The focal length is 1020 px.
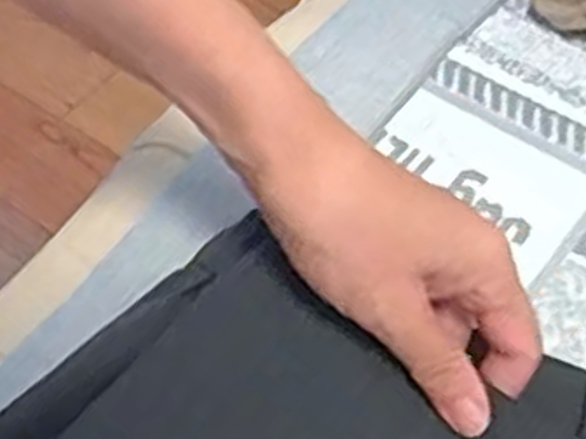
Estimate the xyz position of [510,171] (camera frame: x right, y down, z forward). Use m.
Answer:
(0.100, -0.023, 0.473)

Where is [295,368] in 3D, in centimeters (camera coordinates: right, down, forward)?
(0.1, 5.3, 38.2)

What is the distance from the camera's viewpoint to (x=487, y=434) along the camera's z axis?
383 mm

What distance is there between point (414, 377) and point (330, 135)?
95mm

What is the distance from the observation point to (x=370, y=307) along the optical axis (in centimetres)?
36.8

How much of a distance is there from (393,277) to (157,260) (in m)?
0.12

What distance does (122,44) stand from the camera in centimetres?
33.6

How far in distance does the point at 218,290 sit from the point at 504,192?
0.480 ft

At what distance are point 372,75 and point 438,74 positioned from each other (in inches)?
1.31

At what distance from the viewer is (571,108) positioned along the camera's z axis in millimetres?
497

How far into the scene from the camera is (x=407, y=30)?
1.723 ft

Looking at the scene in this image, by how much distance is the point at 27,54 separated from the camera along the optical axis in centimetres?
132.6

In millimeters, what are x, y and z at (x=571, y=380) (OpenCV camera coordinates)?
(107, 61, 405)

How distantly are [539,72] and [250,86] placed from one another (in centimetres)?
22.3

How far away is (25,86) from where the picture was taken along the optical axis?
4.250 ft

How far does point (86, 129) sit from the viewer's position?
1242 mm

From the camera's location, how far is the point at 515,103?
498mm

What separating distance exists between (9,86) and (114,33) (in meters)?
1.02
